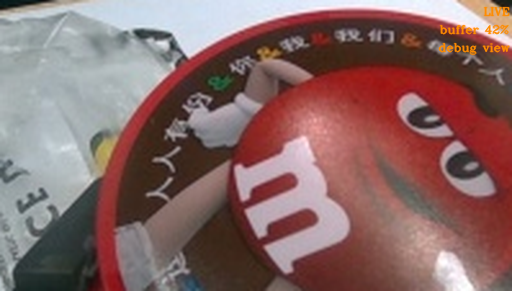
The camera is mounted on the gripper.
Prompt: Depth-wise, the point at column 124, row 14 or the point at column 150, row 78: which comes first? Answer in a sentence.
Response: Of the point at column 124, row 14 and the point at column 150, row 78, the lower depth value goes to the point at column 150, row 78.

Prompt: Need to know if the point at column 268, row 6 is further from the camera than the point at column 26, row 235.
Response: Yep.

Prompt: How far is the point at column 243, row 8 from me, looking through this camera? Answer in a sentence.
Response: By my estimate, the point at column 243, row 8 is 41.4 cm from the camera.

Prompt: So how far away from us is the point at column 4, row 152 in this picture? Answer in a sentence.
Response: Along the camera's viewing axis, the point at column 4, row 152 is 28.0 cm out.

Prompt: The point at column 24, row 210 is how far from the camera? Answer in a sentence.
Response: By my estimate, the point at column 24, row 210 is 25.0 cm from the camera.

